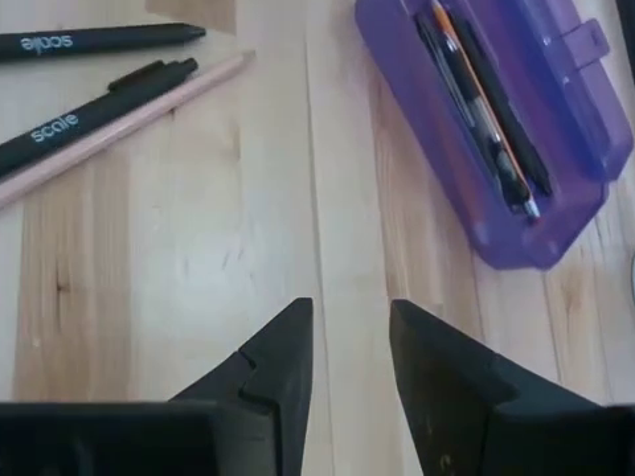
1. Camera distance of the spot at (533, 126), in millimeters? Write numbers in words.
three hundred fifty-one millimetres
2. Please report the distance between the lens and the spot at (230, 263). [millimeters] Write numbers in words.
two hundred four millimetres
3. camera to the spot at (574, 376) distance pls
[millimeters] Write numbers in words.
three hundred thirty millimetres
